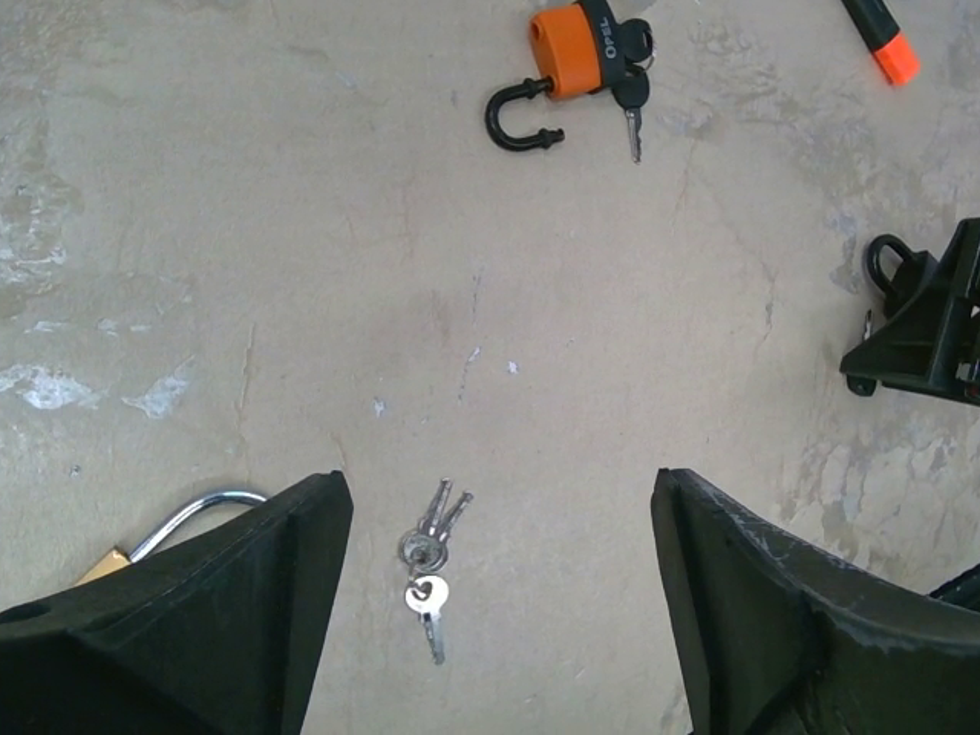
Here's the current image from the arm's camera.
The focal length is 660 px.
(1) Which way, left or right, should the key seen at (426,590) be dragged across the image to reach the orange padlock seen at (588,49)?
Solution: right
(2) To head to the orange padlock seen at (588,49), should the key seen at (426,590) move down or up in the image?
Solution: up
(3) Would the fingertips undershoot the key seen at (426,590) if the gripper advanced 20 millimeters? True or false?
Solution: true
